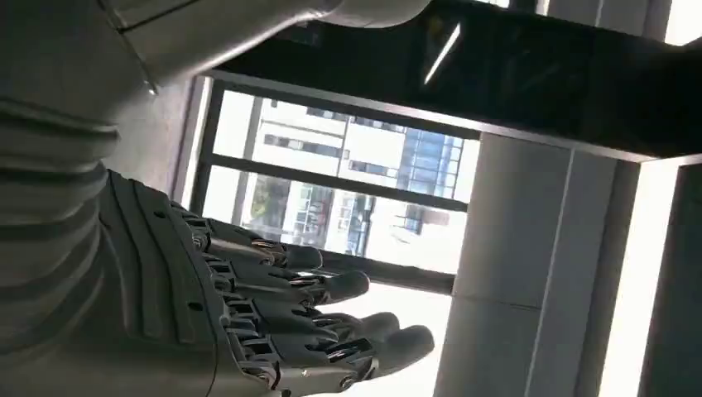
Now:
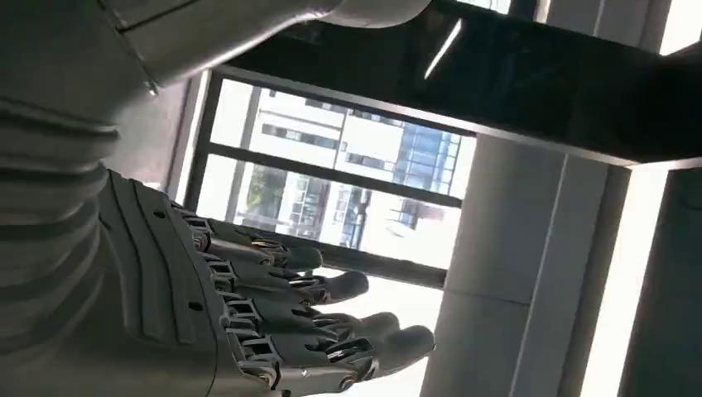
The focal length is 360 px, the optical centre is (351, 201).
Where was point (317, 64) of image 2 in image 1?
[318, 68]
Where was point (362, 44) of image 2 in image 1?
[363, 46]
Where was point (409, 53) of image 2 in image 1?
[411, 53]
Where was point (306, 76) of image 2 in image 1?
[307, 80]
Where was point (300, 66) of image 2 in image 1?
[301, 71]
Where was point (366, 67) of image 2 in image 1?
[368, 69]
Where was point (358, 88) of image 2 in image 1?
[361, 90]
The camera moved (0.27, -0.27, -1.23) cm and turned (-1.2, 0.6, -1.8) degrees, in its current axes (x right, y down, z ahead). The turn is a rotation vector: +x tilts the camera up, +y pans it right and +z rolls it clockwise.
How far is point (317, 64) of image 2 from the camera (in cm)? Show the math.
Same point in image 1: (318, 68)
Lens distortion: small
With the camera's turn undone = (318, 68) rotated by (1.2, -0.6, 1.8) degrees = (318, 58)
Shift in y = 58 − 64 = -6 px, too small to triangulate
Estimated depth ≈ 44.6 cm
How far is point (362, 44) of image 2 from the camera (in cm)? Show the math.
Same point in image 1: (363, 46)
Lens distortion: small
With the camera's turn undone = (363, 46) rotated by (1.2, -0.6, 1.8) degrees = (364, 37)
Shift in y = 37 − 44 = -7 px, too small to triangulate
Estimated depth ≈ 44.9 cm
